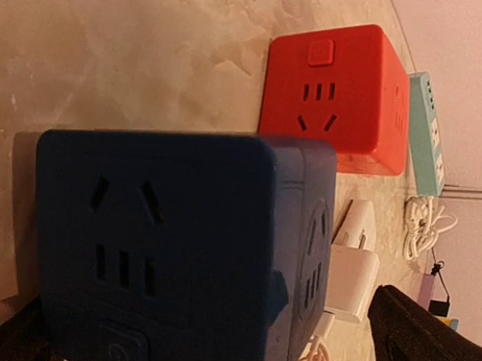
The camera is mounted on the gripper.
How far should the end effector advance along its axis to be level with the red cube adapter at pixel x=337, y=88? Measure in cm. 8.3 centimeters
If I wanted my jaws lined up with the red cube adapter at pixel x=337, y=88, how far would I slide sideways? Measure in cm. 5.3 centimeters right
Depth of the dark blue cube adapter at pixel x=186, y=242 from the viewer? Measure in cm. 6.2 centimeters
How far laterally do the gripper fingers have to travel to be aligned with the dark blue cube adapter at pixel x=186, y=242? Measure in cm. 0.6 centimeters left
